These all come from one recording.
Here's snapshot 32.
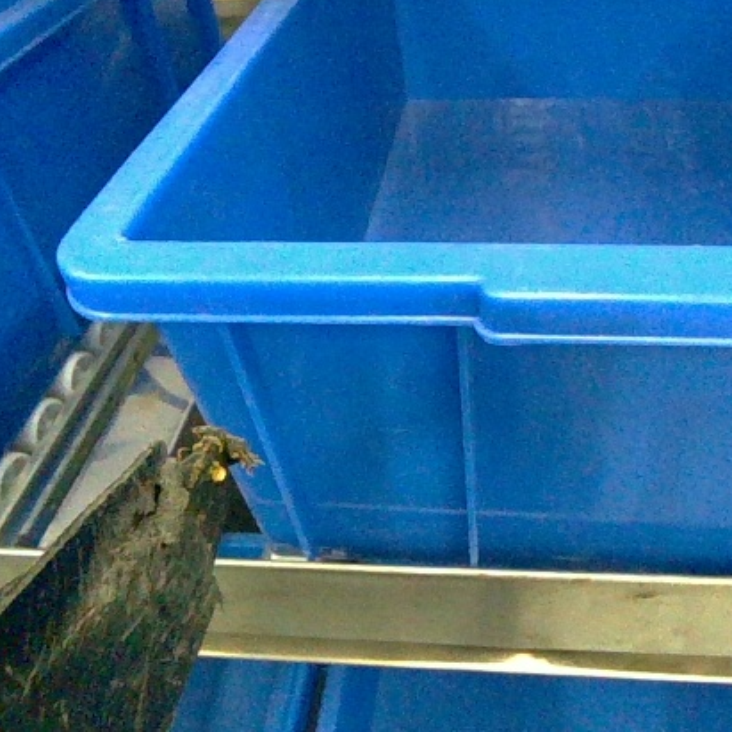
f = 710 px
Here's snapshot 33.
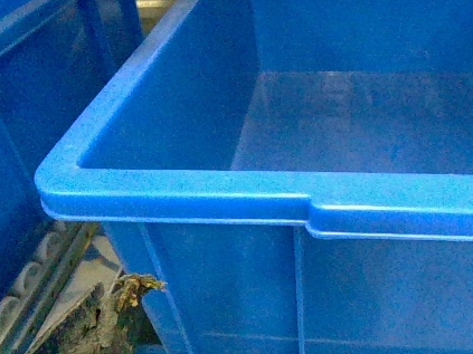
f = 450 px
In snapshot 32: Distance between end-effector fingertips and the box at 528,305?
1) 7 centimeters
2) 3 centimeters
1
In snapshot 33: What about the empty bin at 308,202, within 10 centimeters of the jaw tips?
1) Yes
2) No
1
